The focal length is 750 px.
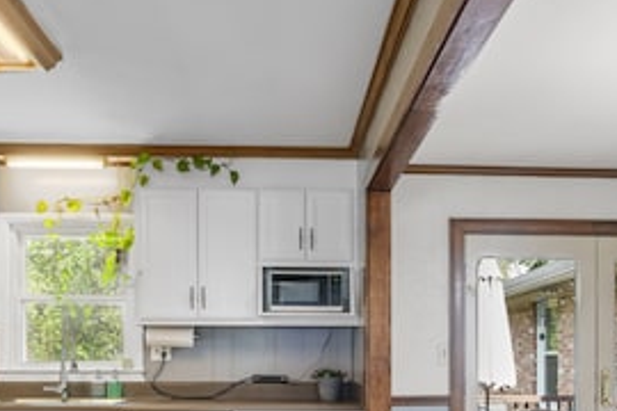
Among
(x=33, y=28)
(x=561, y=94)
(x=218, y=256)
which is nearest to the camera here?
(x=33, y=28)

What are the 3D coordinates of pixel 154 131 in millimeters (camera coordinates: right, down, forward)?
(-839, -388, 4215)

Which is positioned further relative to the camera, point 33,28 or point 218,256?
point 218,256

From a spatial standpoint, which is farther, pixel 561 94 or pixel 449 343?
pixel 449 343

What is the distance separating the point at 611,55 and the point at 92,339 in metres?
3.25

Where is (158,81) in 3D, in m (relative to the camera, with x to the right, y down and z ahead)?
(-0.66, -0.54, 3.48)

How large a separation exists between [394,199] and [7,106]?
7.64 feet

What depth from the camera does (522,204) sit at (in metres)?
4.89

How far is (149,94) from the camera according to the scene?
365 centimetres

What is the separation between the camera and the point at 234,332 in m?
4.57

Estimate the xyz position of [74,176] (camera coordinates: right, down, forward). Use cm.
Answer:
(-144, -16, 474)

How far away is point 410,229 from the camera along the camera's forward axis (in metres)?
4.84

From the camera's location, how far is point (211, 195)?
4.40 metres

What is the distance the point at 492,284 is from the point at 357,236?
108cm

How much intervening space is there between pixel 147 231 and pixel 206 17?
1797 mm

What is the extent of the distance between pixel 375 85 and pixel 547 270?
2.21m

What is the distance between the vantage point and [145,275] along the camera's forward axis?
170 inches

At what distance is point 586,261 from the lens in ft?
15.9

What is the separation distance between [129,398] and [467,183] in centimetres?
251

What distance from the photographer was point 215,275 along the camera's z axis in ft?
14.1

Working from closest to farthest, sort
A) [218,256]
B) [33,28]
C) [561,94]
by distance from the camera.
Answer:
[33,28] → [561,94] → [218,256]

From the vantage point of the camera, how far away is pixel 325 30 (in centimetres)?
295

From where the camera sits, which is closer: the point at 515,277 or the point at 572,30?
the point at 572,30
